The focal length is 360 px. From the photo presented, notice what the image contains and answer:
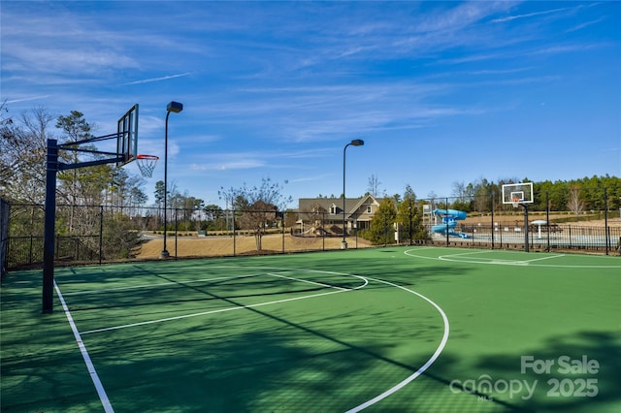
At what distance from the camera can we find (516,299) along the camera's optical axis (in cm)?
836

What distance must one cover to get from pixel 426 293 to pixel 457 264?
6842 millimetres

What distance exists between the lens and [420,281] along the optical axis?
36.2 feet

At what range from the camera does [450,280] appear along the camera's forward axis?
11.2m

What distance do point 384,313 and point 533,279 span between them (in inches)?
258

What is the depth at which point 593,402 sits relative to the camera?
11.8 feet

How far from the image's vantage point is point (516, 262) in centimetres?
1565

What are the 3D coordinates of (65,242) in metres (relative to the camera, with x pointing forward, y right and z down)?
(20.78, -13.99, 2.08)

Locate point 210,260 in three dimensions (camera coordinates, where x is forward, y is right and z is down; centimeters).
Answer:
(1795, -495, 266)

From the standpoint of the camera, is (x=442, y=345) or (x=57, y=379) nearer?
(x=57, y=379)

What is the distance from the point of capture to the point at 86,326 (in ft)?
21.0

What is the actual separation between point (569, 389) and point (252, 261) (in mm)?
14812

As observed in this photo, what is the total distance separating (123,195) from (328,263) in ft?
69.2

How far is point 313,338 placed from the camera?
18.5ft

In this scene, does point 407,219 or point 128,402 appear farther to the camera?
point 407,219

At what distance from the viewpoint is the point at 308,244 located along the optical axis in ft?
120

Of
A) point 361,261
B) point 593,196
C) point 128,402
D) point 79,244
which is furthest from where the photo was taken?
point 593,196

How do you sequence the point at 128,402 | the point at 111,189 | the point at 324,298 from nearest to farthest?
1. the point at 128,402
2. the point at 324,298
3. the point at 111,189

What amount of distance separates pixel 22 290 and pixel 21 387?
7.50 m

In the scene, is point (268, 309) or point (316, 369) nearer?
point (316, 369)

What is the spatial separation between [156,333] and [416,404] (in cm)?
427

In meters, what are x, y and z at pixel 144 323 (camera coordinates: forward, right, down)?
(6.56, -3.00, 2.11)

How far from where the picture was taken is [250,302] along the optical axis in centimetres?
820
